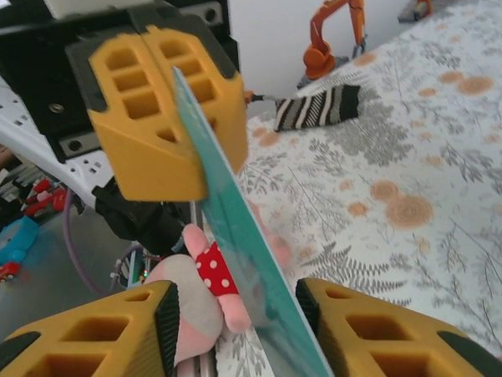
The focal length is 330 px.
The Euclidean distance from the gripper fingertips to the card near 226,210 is 2.7 centimeters.
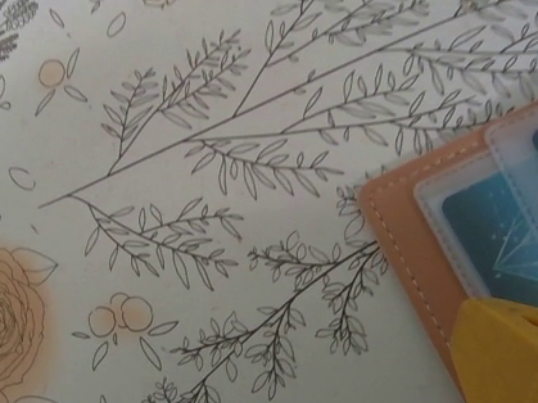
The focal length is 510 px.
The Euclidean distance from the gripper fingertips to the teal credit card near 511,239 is 7.2 centimeters.
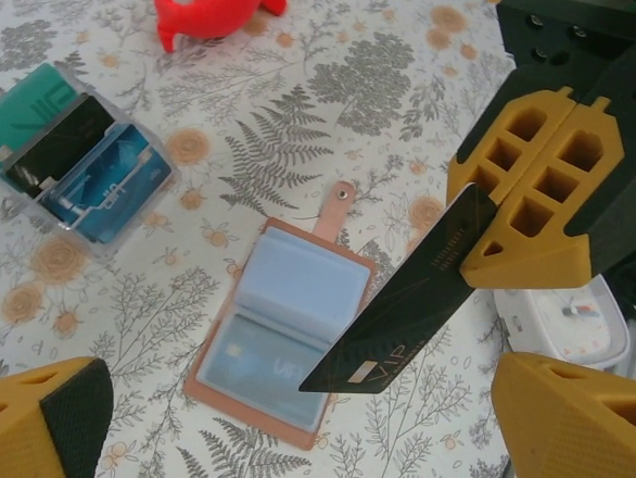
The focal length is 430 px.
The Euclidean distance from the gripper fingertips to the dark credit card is 6.4 centimeters.
